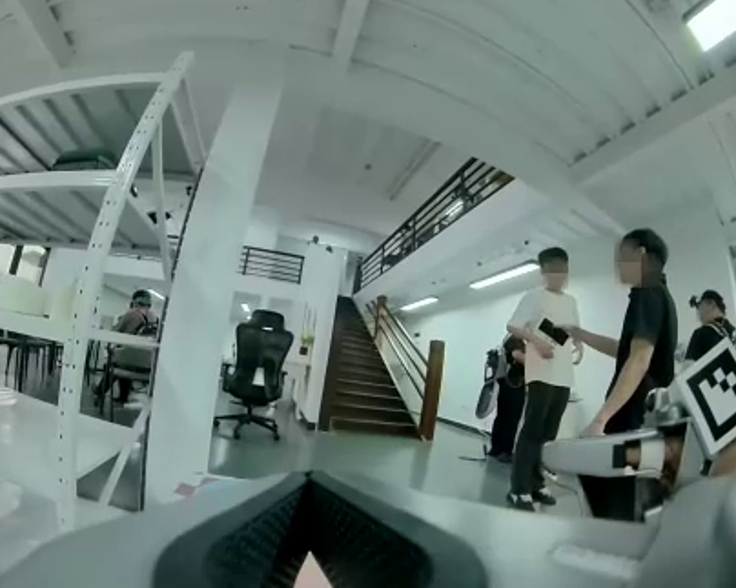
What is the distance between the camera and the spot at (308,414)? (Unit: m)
2.941 metres
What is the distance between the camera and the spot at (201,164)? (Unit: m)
1.099 metres
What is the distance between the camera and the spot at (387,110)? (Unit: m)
1.652 metres
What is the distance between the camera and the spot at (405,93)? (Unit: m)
1.626 metres
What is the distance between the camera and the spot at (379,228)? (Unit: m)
8.390 metres
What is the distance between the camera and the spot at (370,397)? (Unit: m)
3.697 metres
